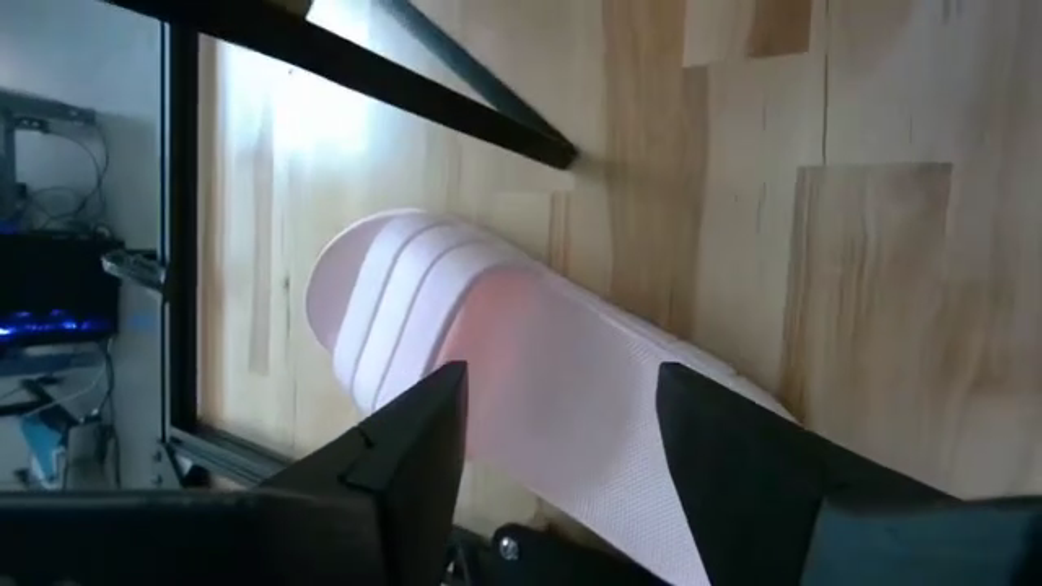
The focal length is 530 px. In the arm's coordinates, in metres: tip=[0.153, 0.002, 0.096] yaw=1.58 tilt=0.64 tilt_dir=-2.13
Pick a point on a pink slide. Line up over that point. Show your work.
Pink slide: pixel (472, 341)
Where the gripper would land: (705, 341)
Offset right in the picture ~ -0.074 m
Offset up in the picture ~ 0.001 m
Picture right, in the arm's axes = (cos(yaw), sin(yaw)) = (cos(1.58), sin(1.58)) = (-0.009, 1.000)
Picture up, in the arm's axes = (-sin(yaw), cos(yaw)) = (-1.000, -0.009)
Move = offset right * picture right + offset up * picture up = -0.074 * (-0.009, 1.000) + 0.001 * (-1.000, -0.009) = (0.000, -0.074) m
Target = tip + move = (0.153, 0.002) + (0.000, -0.074) = (0.153, -0.072) m
Distance to move = sqrt(0.000**2 + (-0.074)**2) = 0.074 m
Lined up already (within 0.02 m)? 0.074 >= 0.02, so no
